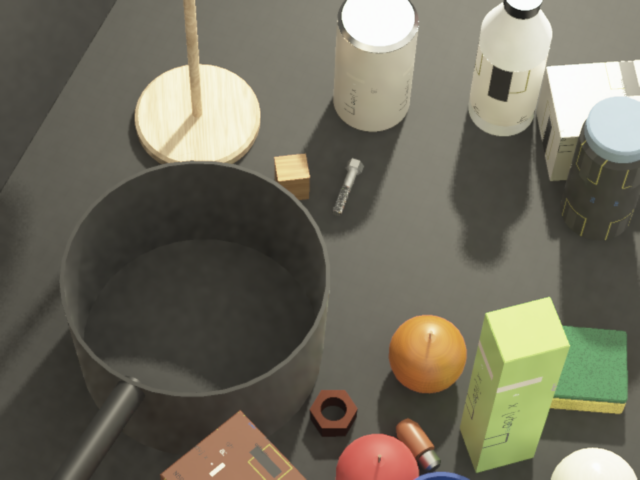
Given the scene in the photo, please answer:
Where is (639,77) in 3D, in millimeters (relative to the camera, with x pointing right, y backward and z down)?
(266, -1421, -135)

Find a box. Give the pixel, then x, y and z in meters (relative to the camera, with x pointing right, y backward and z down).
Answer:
[513, 383], at (0.134, -1.181, 0.099)

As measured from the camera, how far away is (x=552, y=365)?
1174 millimetres

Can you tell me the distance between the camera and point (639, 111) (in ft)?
4.341

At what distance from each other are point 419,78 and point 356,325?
0.251 meters

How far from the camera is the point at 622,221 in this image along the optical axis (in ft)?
4.576

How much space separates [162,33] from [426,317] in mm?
382

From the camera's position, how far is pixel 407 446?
1.308 m

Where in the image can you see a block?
[293,175]

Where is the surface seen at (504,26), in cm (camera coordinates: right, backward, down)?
(14.7, -136.3, -17.0)

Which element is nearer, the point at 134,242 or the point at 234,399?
the point at 234,399

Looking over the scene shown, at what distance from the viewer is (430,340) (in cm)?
130.7

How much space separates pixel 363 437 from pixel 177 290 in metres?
0.210

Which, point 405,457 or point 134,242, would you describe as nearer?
point 405,457

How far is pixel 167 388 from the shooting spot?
133.9cm

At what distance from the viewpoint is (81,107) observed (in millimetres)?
1475

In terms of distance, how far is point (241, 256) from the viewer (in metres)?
1.400

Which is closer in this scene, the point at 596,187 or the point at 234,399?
the point at 234,399

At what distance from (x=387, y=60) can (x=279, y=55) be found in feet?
0.526
